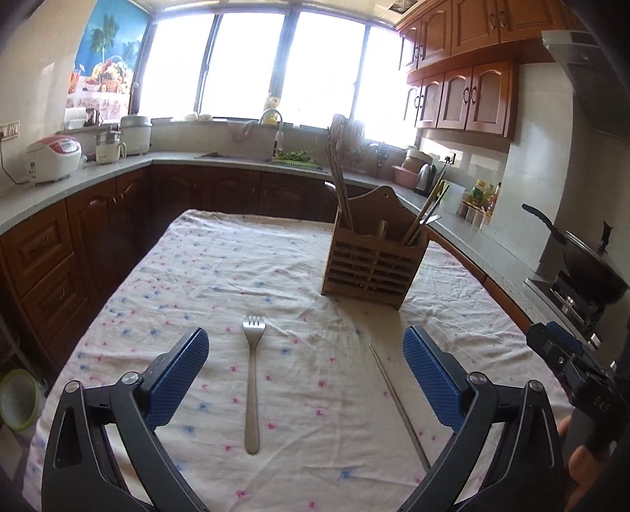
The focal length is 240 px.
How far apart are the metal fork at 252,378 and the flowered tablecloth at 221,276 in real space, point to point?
approximately 20.0 centimeters
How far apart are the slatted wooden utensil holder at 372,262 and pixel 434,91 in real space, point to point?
approximately 157.6 centimeters
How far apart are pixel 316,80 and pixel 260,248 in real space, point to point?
approximately 186.3 centimeters
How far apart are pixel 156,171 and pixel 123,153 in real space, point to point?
approximately 27.4 centimeters
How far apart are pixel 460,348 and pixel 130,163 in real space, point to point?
approximately 156.1 centimeters
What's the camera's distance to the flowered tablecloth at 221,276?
approximately 38.7 centimeters
